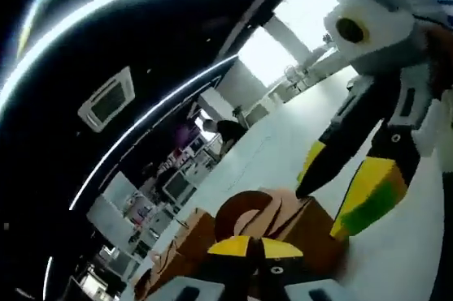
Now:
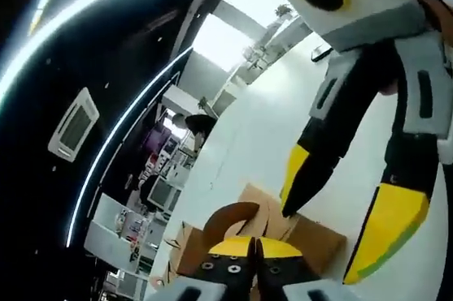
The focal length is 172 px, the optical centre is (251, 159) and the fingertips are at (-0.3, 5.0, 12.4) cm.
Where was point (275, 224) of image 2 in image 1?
[285, 211]
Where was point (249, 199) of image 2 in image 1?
[264, 191]
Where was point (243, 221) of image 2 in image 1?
[255, 211]
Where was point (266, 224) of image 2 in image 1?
[275, 213]
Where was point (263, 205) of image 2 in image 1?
[276, 198]
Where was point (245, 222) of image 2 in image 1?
[257, 212]
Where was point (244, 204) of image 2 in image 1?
[259, 194]
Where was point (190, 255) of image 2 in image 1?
[196, 240]
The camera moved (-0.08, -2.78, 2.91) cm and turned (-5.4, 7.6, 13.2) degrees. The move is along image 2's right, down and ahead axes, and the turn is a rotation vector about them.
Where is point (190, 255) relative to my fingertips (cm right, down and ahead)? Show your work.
In image 1: (196, 240)
Lens distortion: too large to triangulate
Depth by eye ~ 25.7 cm
Right of the camera ~ -10.8 cm
Down from the camera ~ 17.1 cm
Offset = (right, down, depth) - fingertips = (-10.8, 17.1, 25.7) - (-0.3, 5.0, 12.4) = (-10.5, 12.1, 13.3) cm
If I closed now, would that point be between the fingertips? no
